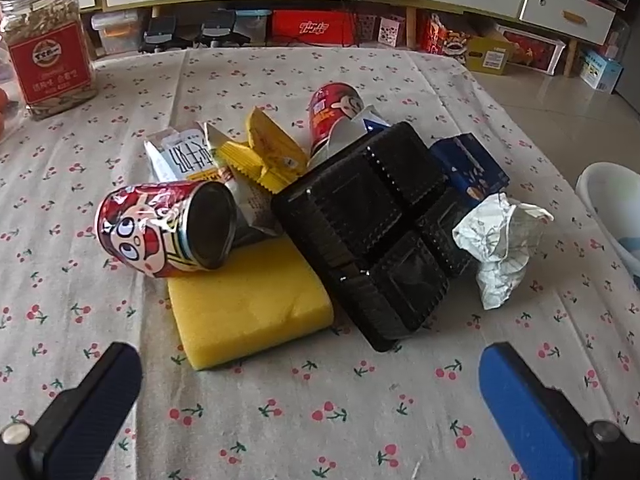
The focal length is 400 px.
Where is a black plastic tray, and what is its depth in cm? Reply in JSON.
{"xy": [379, 228], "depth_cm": 22.0}
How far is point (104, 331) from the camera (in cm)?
22.6
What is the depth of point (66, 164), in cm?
32.6
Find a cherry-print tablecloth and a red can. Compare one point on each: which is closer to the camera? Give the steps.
Cherry-print tablecloth: pixel (259, 477), depth ~ 18.2 cm
Red can: pixel (165, 228), depth ~ 20.7 cm
Comparison: 18.2 < 20.7
Closer: cherry-print tablecloth
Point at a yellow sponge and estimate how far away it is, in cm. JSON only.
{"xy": [247, 310], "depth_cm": 21.8}
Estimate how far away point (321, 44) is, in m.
1.264
